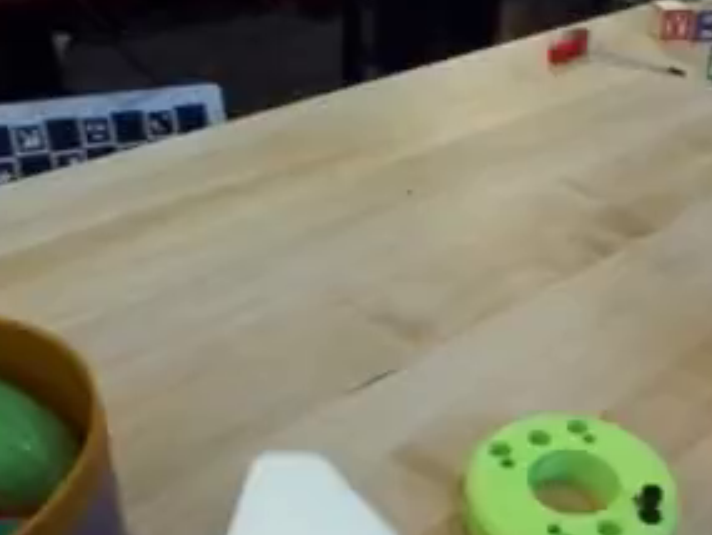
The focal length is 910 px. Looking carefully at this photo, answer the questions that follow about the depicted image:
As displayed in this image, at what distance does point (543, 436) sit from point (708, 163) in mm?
362

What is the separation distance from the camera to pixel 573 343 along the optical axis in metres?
0.48

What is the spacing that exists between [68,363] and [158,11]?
12.576 ft

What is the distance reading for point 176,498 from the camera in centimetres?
39.3

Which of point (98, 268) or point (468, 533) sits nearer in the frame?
point (468, 533)

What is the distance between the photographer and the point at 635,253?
21.90 inches

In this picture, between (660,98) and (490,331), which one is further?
(660,98)

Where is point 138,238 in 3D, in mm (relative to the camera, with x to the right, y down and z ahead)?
(-130, -16, 581)

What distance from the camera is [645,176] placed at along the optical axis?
25.54 inches

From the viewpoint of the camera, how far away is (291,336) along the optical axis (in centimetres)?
49.0

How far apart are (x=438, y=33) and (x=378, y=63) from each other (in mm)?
333

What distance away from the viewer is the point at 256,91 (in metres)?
3.20

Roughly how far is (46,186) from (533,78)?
0.41 m

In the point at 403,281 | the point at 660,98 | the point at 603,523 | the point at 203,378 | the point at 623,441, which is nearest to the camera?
the point at 603,523

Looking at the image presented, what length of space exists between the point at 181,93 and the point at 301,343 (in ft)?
4.07

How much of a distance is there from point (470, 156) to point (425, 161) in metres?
0.04

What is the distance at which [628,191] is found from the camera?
0.63 metres

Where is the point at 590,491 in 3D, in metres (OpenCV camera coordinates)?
(0.101, 0.096, 0.378)

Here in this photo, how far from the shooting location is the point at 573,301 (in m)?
0.51

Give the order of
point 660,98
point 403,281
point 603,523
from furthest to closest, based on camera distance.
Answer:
point 660,98 → point 403,281 → point 603,523

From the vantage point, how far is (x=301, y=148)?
2.261ft

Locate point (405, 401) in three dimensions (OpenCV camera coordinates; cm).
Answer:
(2.5, 6.5, 44.1)

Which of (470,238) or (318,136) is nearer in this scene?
(470,238)
